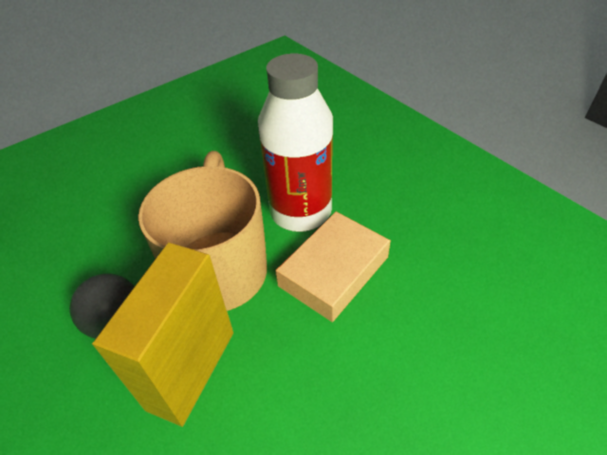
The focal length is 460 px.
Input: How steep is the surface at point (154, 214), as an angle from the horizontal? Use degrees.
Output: 89
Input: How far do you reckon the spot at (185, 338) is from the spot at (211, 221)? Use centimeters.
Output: 11.9
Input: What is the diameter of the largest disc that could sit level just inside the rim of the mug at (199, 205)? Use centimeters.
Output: 6.7
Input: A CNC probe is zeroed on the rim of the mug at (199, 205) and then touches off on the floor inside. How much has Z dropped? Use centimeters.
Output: 6.1
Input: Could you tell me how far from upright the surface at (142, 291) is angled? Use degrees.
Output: 90
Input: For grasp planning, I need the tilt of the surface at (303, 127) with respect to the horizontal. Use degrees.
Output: 65
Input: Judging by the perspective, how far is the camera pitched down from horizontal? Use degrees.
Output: 48
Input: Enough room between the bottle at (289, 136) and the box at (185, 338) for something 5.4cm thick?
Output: yes
